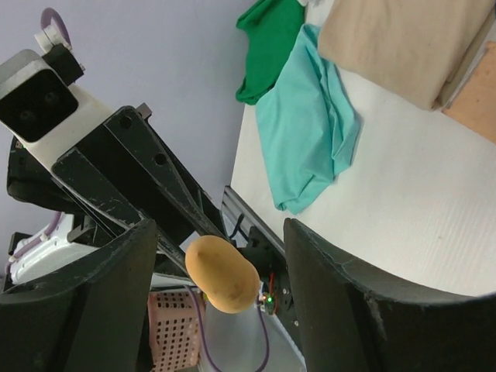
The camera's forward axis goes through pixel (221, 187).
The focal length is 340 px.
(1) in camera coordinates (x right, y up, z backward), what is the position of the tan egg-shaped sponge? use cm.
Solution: (0.0, -4.0, -15.9)
